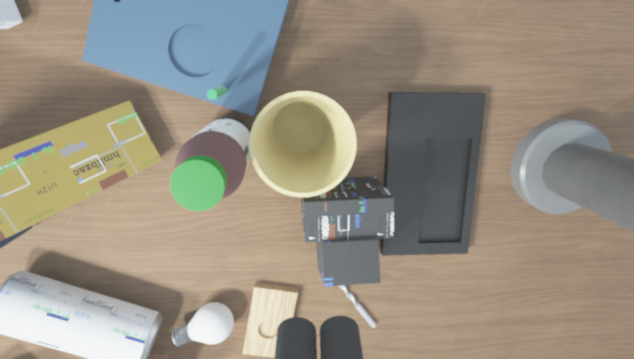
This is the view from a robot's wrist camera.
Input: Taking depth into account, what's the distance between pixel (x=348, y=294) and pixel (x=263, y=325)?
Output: About 9.1 centimeters.
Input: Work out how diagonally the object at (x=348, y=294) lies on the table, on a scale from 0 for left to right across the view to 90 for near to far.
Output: About 54°.
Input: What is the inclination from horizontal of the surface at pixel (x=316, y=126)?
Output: About 0°.
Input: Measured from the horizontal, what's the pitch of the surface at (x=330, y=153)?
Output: About 83°.
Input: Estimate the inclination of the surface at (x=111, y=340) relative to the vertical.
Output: About 69°.
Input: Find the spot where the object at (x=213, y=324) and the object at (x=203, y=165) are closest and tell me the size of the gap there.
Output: About 13.1 centimeters.
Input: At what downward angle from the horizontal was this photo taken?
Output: About 74°.
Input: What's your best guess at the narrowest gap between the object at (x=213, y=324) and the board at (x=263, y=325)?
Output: About 1.5 centimeters.
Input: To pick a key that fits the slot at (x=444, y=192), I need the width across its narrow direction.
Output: About 4.3 centimeters.
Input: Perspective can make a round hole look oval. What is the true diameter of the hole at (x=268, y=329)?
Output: About 2.2 centimeters.
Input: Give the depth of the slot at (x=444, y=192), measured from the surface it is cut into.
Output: About 0.6 centimeters.
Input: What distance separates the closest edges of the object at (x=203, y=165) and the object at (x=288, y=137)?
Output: About 0.4 centimeters.
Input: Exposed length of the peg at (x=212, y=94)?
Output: About 5.6 centimeters.
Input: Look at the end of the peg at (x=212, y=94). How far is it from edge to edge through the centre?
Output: About 0.7 centimeters.
